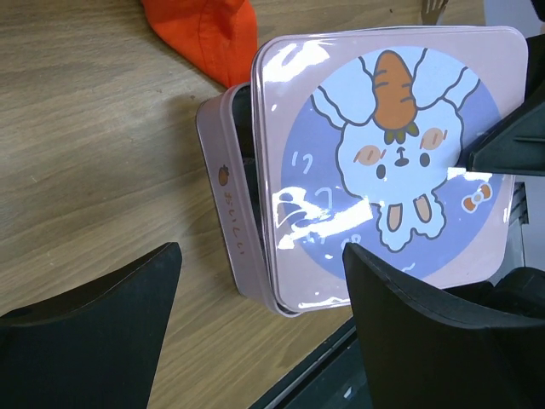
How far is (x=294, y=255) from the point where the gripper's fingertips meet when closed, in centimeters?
7.8

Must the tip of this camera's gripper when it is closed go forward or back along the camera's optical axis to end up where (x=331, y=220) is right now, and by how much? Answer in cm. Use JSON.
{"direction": "forward", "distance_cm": 7.2}

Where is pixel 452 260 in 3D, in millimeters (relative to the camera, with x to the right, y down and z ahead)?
(134, 39, 249)

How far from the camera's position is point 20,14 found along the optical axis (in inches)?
7.83

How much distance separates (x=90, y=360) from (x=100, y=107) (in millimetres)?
197

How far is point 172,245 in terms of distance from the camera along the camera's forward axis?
144mm

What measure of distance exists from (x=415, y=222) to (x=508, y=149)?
0.252 ft

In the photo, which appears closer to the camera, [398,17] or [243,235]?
[243,235]

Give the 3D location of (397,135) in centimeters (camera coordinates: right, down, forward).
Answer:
(7.9, -4.7, 21.4)

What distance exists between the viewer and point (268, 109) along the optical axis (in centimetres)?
19.3

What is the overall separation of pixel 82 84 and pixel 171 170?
82 mm

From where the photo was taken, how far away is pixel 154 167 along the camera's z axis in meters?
0.251

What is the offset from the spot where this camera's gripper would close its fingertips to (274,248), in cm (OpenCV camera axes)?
(0.6, 0.7, 7.1)

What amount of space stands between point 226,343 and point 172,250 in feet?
0.619

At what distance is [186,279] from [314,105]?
170mm

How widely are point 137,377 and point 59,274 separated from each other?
0.153 metres

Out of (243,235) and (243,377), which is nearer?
(243,235)

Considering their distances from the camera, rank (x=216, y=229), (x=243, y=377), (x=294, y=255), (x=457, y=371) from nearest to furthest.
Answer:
(x=457, y=371), (x=294, y=255), (x=216, y=229), (x=243, y=377)

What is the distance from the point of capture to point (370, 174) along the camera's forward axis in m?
0.218

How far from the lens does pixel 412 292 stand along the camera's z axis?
8.8 centimetres

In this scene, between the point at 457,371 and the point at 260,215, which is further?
the point at 260,215

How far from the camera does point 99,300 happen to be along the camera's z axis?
0.274ft

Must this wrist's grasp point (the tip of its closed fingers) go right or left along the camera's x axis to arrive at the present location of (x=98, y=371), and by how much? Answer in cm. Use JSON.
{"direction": "left", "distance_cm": 3.8}

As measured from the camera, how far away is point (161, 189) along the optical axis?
25.6 cm

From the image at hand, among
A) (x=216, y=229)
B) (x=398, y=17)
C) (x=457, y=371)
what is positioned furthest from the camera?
(x=398, y=17)

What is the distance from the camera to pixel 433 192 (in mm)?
230

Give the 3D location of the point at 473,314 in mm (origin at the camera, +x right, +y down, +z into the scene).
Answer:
(42, 22, 69)
